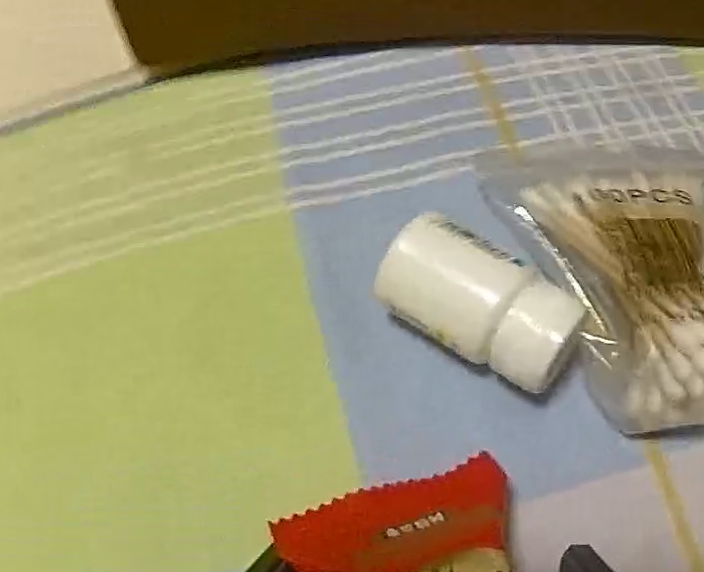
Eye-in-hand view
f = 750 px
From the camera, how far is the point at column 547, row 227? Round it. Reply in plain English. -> From where the picture was taken, the point at column 547, row 227 is about 19 cm away.
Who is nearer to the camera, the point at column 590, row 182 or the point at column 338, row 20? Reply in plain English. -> Of the point at column 590, row 182 and the point at column 338, row 20, the one in front from the camera's view is the point at column 590, row 182.
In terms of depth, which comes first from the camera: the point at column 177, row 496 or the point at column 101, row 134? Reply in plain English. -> Comparing the point at column 177, row 496 with the point at column 101, row 134, the nearer to the camera is the point at column 177, row 496.
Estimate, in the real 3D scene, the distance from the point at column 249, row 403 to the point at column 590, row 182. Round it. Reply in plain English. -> The point at column 249, row 403 and the point at column 590, row 182 are 11 cm apart.
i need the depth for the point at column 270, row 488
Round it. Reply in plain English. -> As far as I can tell, the point at column 270, row 488 is 17 cm from the camera.
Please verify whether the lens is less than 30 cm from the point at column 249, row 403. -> Yes.
